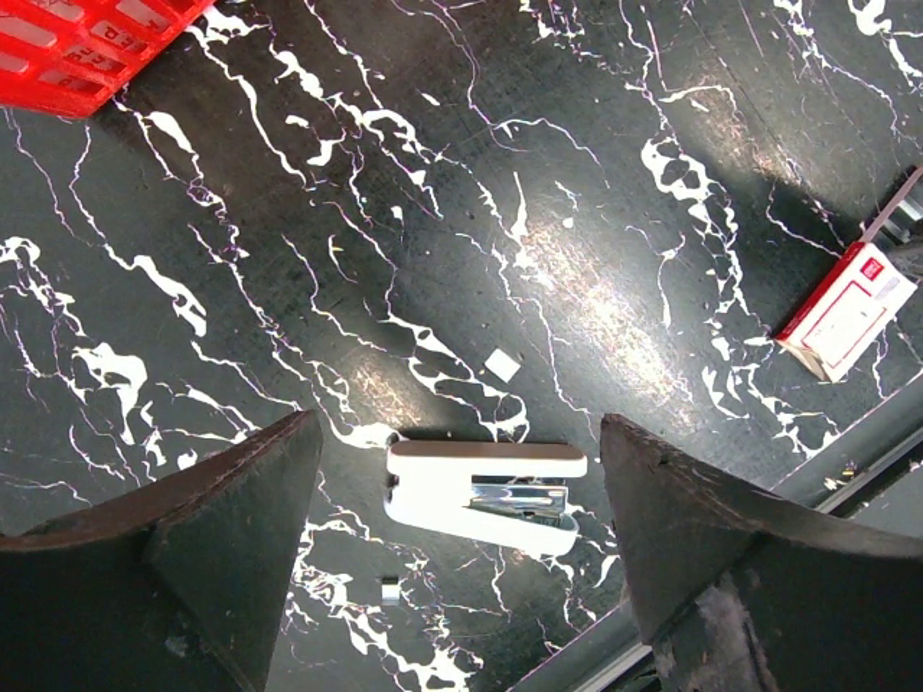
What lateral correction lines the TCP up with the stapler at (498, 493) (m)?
Something like 0.020 m to the right.
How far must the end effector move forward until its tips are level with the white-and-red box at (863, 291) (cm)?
Something like 13.8 cm.
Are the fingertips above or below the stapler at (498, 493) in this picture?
The fingertips appear above the stapler at (498, 493) in the picture.
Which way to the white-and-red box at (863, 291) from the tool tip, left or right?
The answer is right.
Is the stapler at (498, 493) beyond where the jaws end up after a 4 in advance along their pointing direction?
No
